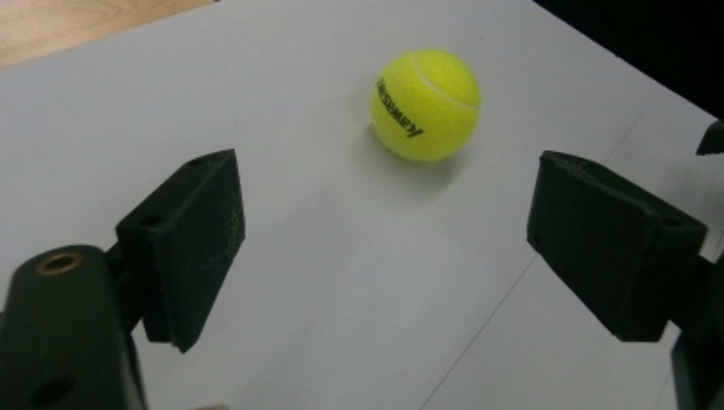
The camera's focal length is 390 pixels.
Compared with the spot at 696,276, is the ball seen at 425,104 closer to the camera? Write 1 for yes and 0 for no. 0
